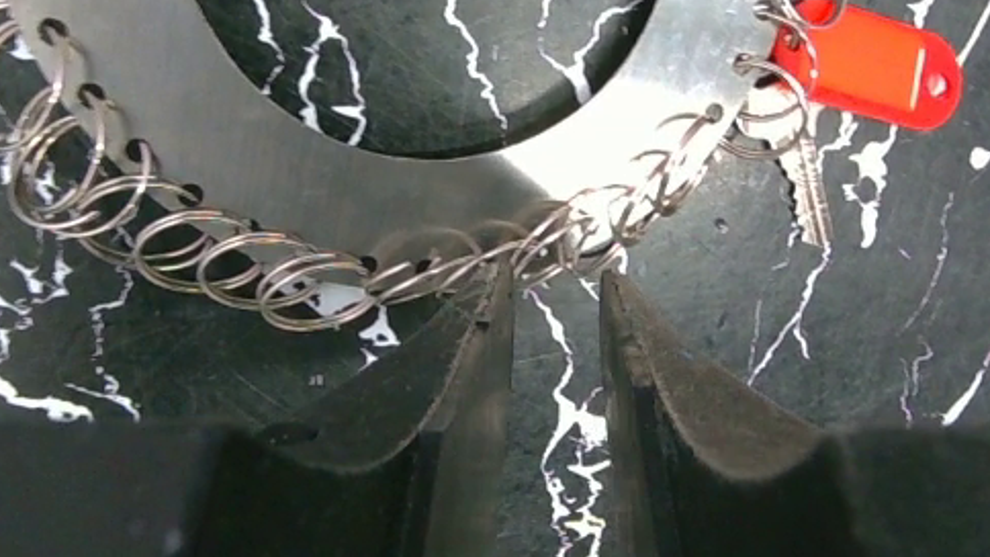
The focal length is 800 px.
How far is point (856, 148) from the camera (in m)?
0.186
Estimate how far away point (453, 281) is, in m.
0.166
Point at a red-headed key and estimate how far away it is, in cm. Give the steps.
Location: (872, 66)
Opposite edges: (855, 112), (885, 17)
Apparent size = sqrt((885 - 855)**2 + (112 - 17)**2) = 100 px
Physical size ~ 2.1 cm
Depth = focal length * physical size / apparent size = 800 * 2.1 / 100 = 16.8 cm
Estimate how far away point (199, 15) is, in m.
0.137
